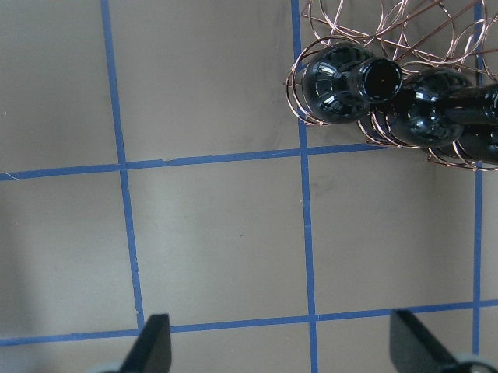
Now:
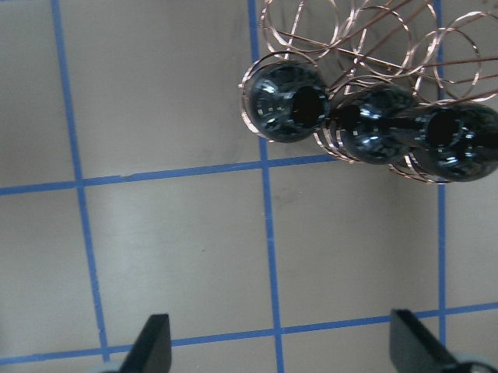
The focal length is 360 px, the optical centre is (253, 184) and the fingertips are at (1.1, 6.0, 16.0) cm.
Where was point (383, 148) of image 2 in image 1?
[436, 129]
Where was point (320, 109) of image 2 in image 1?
[395, 81]
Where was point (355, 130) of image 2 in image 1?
[408, 112]
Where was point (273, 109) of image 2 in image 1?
[333, 89]
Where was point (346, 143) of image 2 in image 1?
[398, 126]
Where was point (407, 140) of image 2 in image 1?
[469, 118]
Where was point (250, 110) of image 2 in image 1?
[305, 92]
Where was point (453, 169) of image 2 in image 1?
out of view
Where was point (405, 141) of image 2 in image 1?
[465, 120]
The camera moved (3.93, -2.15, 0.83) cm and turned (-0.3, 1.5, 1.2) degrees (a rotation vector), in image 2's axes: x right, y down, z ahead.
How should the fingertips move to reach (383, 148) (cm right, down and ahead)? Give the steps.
In image 1: (436, 129)
Lens distortion: small
Without the rotation = (436, 129) rotated by (0.3, -1.5, -1.2) degrees = (423, 124)
Parallax in x = 423 - 383 = 40 px
Pixels from centre = 423 - 253 = 170 px
Depth = (focal length * move right - pixels from centre * move ahead) / parallax = (360 * 3.93 - 170 * 0.83) / 40 = (1414.8 - 141.1) / 40 = 1273.7 / 40 = 31.8 cm
Right of the camera = (x - centre x) * depth / focal length = (383 - 253) * 31.8 / 360 = 11.5 cm
Down from the camera = (y - centre y) * depth / focal length = (148 - 184) * 31.8 / 360 = -3.2 cm
From the fingertips = (right, down, depth) - fingertips = (11.5, -3.2, 31.8) - (1.1, 6.0, 16.0) = (10.4, -9.2, 15.8) cm
Between the fingers? no
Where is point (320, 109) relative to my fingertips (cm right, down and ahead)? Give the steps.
In image 1: (395, 81)
Lens distortion: small
Without the rotation = (395, 81) rotated by (0.3, -1.5, -1.2) degrees = (382, 77)
Parallax in x = 382 - 320 = 62 px
Pixels from centre = 382 - 253 = 129 px
Depth = (focal length * move right - pixels from centre * move ahead) / parallax = (360 * 3.93 - 129 * 0.83) / 62 = (1414.8 - 107.07) / 62 = 1307.73 / 62 = 21.1 cm
Right of the camera = (x - centre x) * depth / focal length = (320 - 253) * 21.1 / 360 = 3.9 cm
Down from the camera = (y - centre y) * depth / focal length = (109 - 184) * 21.1 / 360 = -4.4 cm
From the fingertips = (right, down, depth) - fingertips = (3.9, -4.4, 21.1) - (1.1, 6.0, 16.0) = (2.8, -10.4, 5.1) cm
Between the fingers? no
